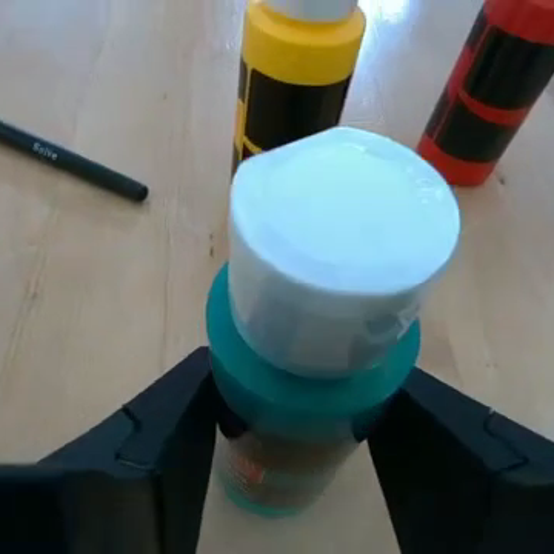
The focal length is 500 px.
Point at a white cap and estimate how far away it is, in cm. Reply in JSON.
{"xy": [345, 210], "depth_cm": 6.1}
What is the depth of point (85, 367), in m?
0.149
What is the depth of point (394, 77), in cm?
25.9
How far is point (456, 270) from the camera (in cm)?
18.5
